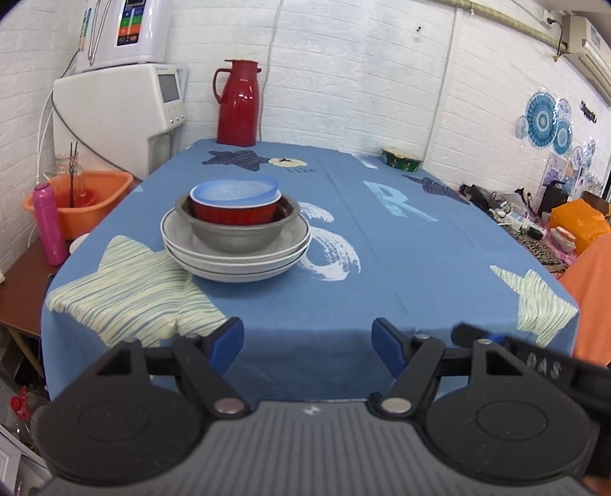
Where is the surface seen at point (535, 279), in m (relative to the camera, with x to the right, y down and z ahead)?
(0.428, 0.050, 0.432)

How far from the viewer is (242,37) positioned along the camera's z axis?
2.439ft

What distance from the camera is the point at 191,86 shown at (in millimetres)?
808

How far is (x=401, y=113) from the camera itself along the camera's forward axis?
0.969 meters

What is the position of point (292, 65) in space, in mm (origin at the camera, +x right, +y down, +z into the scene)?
(-80, -652, 830)

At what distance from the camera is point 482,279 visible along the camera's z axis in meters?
0.394

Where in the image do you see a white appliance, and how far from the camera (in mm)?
(114, 111), 600 mm

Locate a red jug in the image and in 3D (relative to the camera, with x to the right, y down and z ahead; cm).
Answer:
[237,104], at (-24.6, -46.8, 78.5)

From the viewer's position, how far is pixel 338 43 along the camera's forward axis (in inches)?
31.47

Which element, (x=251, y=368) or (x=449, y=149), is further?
(x=449, y=149)

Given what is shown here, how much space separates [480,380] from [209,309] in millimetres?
243

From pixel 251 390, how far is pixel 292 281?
0.131 meters

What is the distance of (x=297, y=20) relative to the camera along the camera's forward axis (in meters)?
0.735

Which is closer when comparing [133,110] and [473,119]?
[133,110]

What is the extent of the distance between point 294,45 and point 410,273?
0.876 meters

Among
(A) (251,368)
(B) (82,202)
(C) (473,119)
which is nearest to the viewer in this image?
(A) (251,368)

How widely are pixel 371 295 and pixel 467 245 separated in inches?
11.34

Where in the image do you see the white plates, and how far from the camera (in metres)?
(237, 263), 0.263 metres

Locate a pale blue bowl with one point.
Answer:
(235, 192)

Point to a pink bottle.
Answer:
(47, 225)

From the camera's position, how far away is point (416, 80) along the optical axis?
2.940ft

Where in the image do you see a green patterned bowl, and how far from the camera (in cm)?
[402, 159], 91.0 cm

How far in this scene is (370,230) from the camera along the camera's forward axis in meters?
0.465
